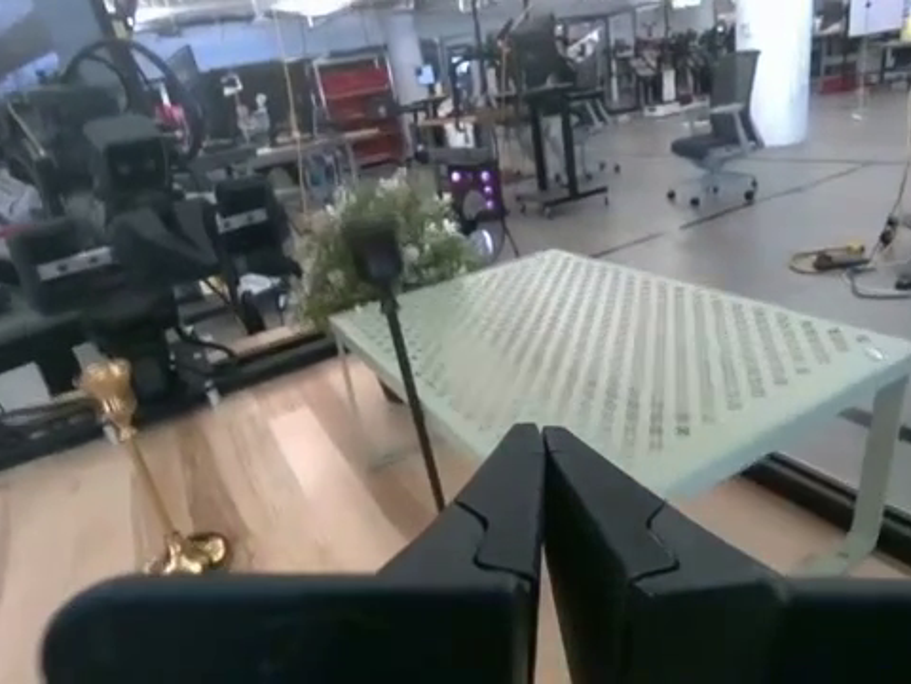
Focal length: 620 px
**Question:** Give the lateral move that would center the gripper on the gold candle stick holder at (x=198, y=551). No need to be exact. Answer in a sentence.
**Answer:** The horizontal offset in the image from the tool tip to the gold candle stick holder at (x=198, y=551) is 21 centimeters to the left.

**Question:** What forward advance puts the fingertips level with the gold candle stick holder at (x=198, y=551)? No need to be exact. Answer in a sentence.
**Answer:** Ignoring sideways offset, the gold candle stick holder at (x=198, y=551) is ahead of the fingertips along the approach axis by 26 centimeters.

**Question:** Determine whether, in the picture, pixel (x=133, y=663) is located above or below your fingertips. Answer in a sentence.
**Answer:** In the picture, pixel (x=133, y=663) is below the fingertips.

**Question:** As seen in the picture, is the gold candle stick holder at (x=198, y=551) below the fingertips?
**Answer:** Yes.

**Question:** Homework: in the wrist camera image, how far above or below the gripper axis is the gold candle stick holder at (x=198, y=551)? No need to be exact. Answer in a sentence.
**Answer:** The gripper's vertical error to the gold candle stick holder at (x=198, y=551), expressed in its own frame, is 24 centimeters down.

